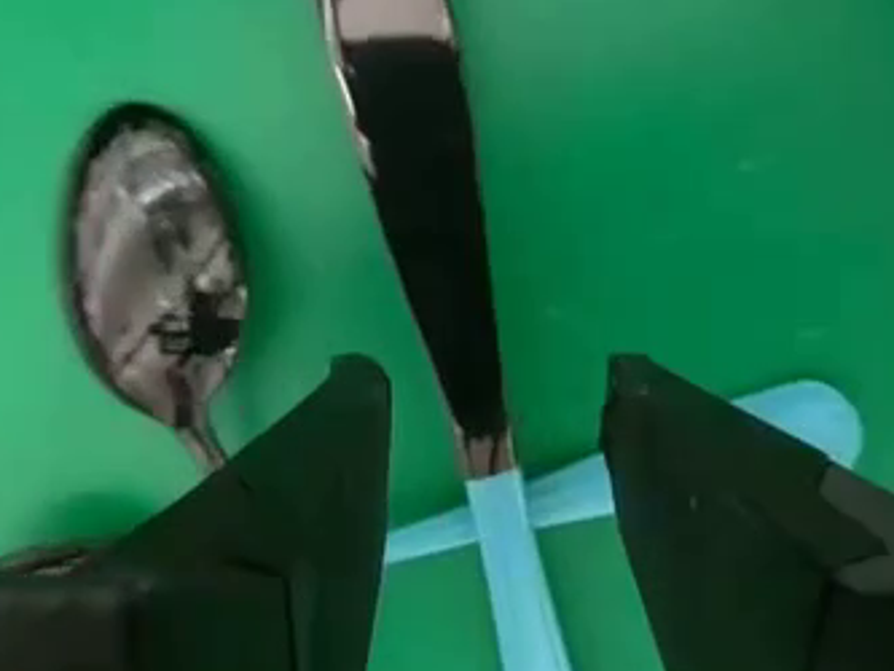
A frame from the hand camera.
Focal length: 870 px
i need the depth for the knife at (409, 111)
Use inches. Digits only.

5.4

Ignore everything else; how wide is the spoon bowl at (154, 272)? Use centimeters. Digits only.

3.0

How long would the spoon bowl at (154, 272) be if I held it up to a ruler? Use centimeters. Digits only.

5.2

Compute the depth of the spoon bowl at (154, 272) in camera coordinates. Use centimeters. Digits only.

14.2

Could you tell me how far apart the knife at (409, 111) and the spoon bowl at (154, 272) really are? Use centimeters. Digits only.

4.9

